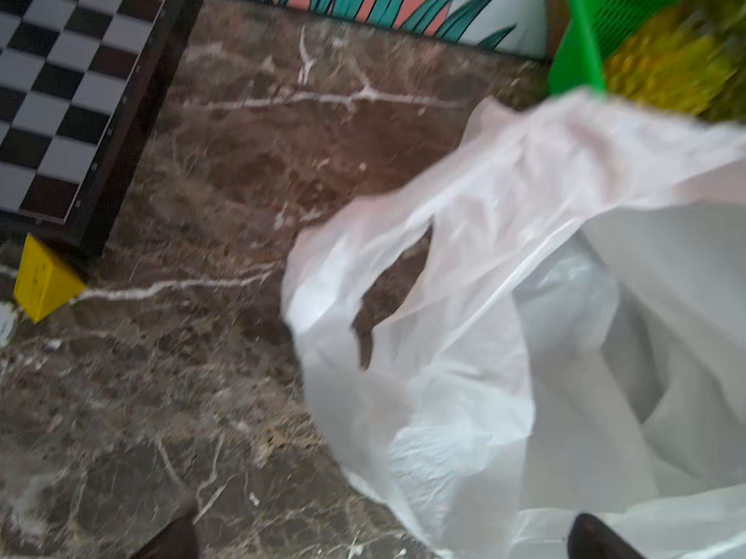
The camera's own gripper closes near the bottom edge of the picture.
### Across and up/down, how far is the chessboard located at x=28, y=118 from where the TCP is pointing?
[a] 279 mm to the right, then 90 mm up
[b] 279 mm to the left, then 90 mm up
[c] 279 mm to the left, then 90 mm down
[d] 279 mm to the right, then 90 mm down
[b]

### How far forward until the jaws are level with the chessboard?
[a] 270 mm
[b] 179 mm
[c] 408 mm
[a]

